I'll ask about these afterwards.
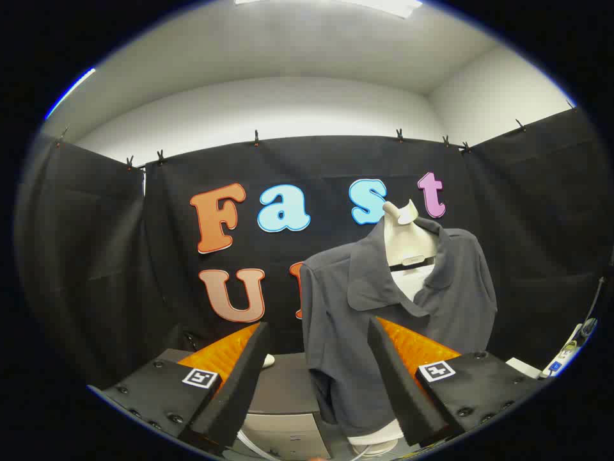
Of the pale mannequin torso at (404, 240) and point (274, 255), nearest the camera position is the pale mannequin torso at (404, 240).
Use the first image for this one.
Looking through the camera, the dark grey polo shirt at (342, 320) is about 0.325 metres away.
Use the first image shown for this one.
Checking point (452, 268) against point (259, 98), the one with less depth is point (452, 268).
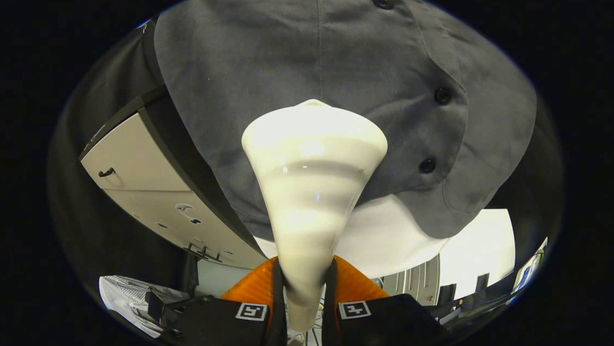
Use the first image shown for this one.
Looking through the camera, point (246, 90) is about 1.090 metres away.
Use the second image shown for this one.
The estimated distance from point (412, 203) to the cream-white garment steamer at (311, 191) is 0.139 metres.
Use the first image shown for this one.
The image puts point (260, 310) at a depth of 0.913 metres.
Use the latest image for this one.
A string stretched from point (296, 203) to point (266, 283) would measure 0.065 metres.
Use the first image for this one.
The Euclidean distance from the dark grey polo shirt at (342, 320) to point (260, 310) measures 0.705 metres.
